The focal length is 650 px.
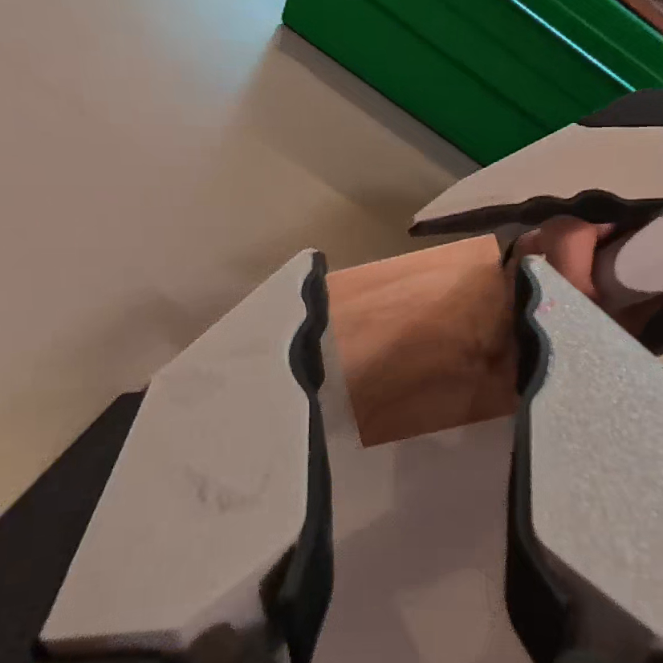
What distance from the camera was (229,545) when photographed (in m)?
0.074

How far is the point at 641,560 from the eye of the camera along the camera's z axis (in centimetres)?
6.6

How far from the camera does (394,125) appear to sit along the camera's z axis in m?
0.424

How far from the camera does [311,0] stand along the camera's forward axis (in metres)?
0.422

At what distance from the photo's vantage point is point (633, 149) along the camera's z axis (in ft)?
0.611

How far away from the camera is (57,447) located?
8.12 inches

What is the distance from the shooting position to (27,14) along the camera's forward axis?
0.331 meters

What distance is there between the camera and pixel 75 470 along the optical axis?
8.6 centimetres

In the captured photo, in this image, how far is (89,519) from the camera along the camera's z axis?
0.079 meters
